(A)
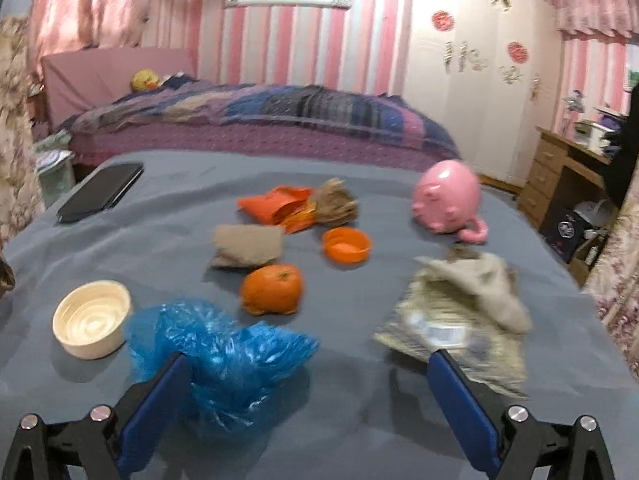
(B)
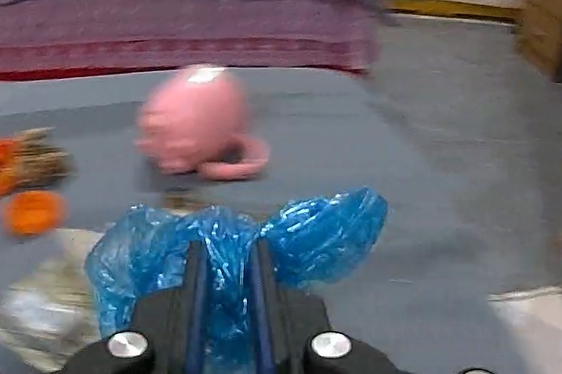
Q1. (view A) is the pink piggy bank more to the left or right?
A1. right

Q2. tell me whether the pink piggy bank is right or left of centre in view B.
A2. left

